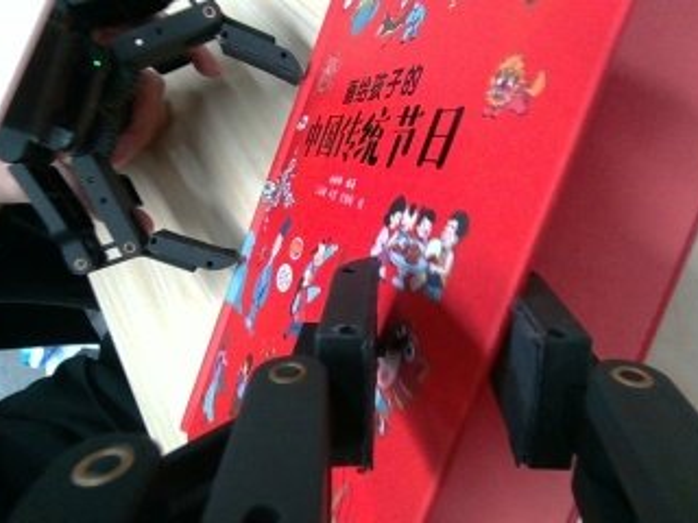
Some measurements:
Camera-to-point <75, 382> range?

40.7 centimeters.

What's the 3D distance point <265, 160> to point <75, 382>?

28.7 centimeters.

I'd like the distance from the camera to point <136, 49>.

20.9 centimeters.

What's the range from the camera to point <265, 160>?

24.7 centimeters.

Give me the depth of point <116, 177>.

22.5 centimeters.

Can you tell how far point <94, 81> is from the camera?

20.2 centimeters.

